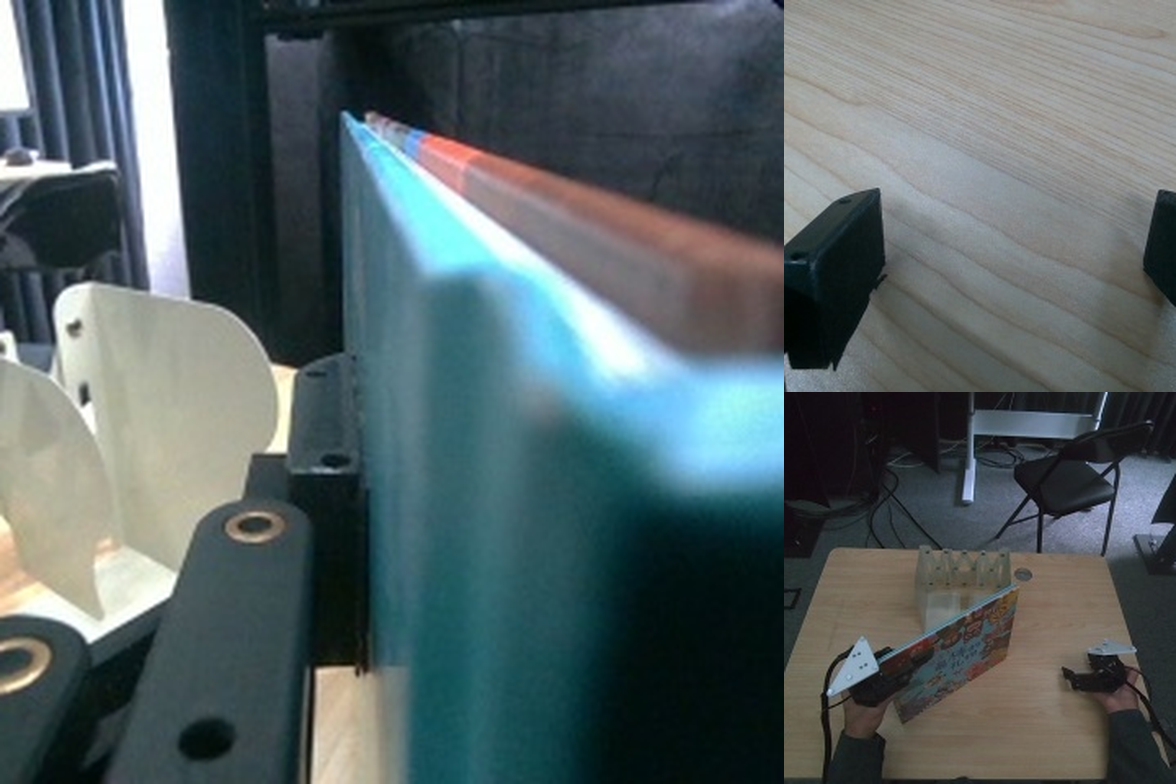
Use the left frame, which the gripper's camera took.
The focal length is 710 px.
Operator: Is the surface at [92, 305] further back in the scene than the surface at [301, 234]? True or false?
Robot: false
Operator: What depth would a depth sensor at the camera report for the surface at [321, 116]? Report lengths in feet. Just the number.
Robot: 5.2
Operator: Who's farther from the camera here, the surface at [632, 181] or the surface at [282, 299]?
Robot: surface at [282, 299]
